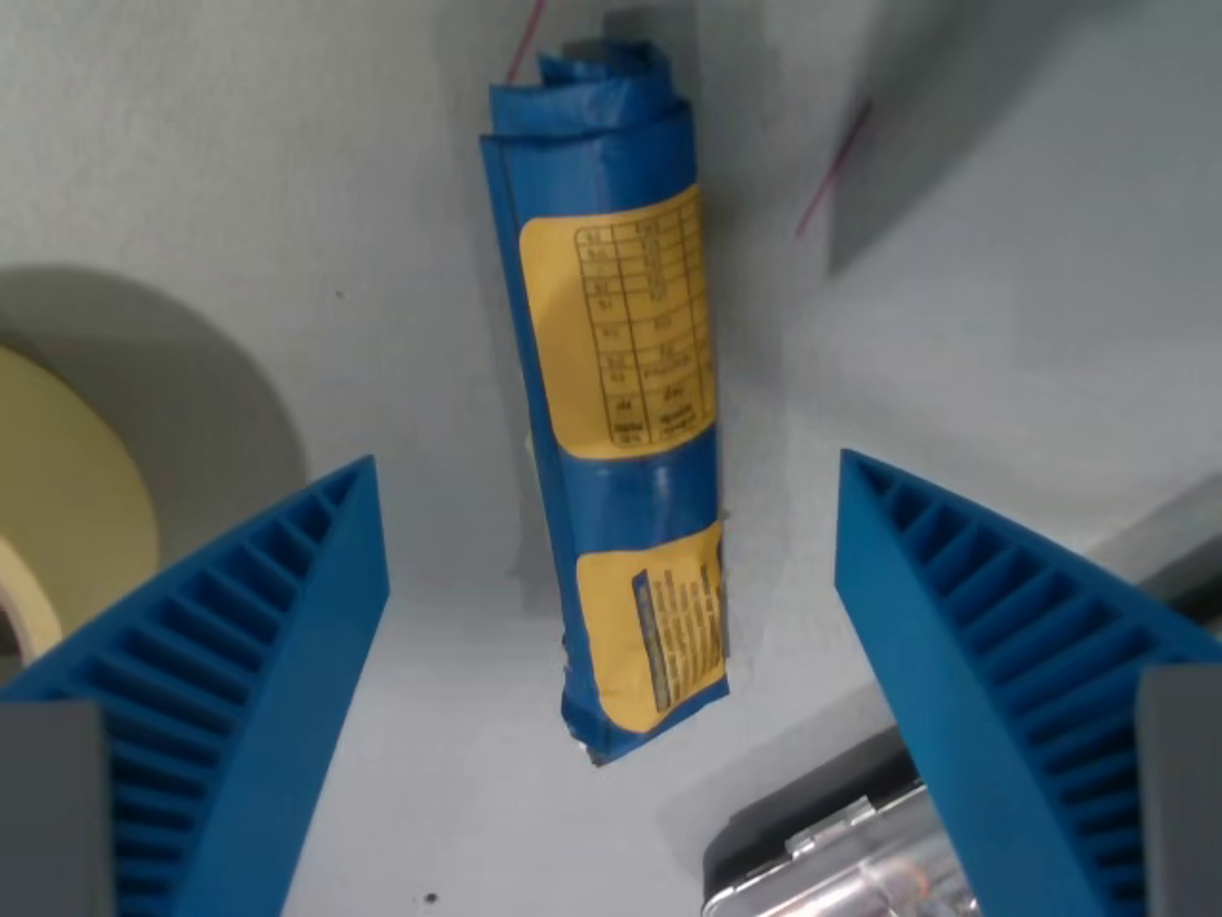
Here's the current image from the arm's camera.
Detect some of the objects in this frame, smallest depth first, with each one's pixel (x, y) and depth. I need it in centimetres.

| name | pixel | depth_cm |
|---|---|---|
| blue wrapped packet | [590, 169] | 20.0 |
| masking tape roll | [79, 532] | 23.4 |

